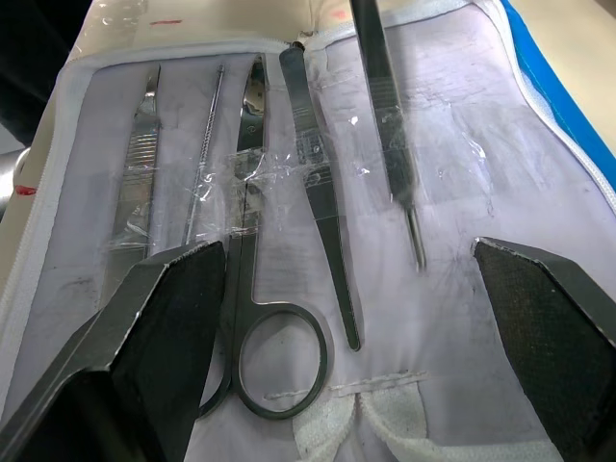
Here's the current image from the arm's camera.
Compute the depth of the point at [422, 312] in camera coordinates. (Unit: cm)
Roughly 9.2 cm

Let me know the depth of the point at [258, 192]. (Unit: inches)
Roughly 4.5 in

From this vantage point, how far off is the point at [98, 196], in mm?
Roughly 118 mm

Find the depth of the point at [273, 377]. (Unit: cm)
Roughly 8.7 cm

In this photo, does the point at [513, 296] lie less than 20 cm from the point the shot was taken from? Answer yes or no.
Yes

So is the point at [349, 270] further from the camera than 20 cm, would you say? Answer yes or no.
No

